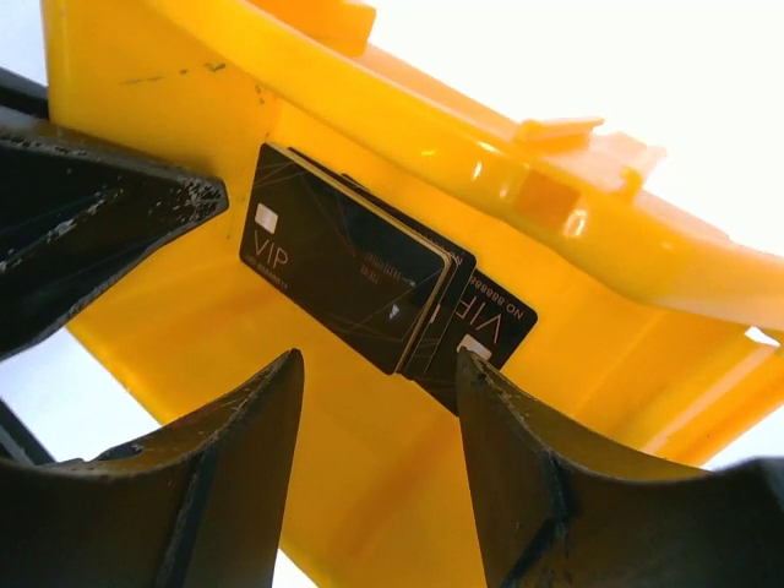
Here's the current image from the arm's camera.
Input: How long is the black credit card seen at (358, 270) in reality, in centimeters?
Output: 8 centimetres
